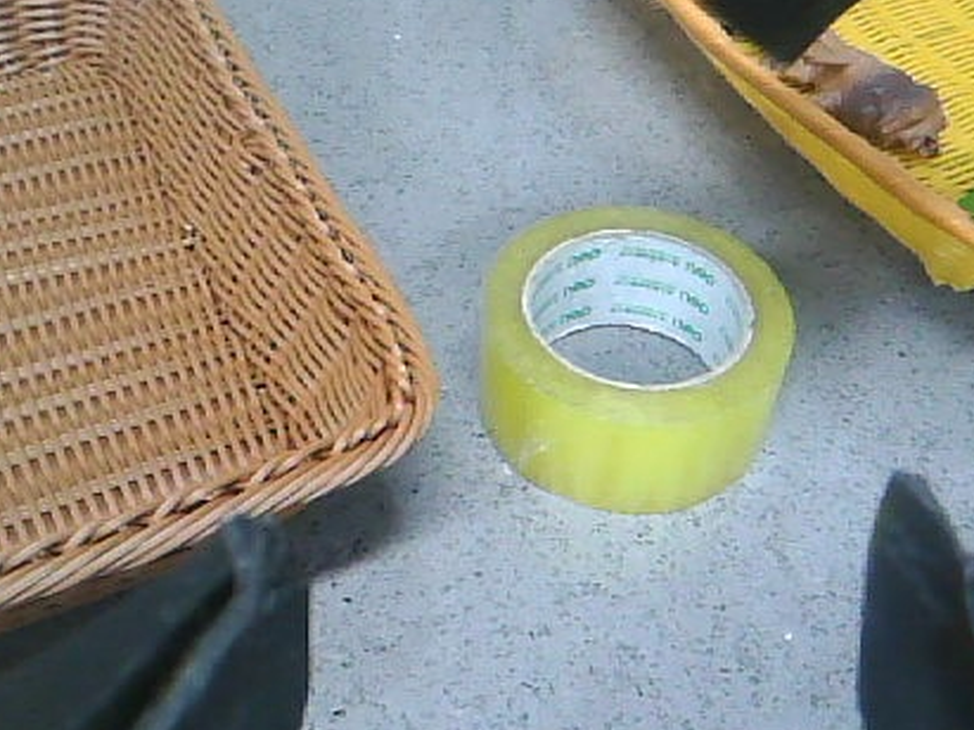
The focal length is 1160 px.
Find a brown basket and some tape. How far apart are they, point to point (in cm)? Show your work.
Brown basket: pixel (133, 335), depth ≈ 41.3 cm
Tape: pixel (619, 446), depth ≈ 37.6 cm
Difference across the image ≈ 17.6 cm
Depth difference = 41.3 − 37.6 = 3.7 cm
Distance = √(difference across the image² + depth difference²) = √(17.6² + 3.7²) = 18.0 cm
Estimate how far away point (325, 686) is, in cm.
34.6
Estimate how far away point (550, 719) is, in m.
0.35
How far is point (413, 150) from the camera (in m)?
0.53
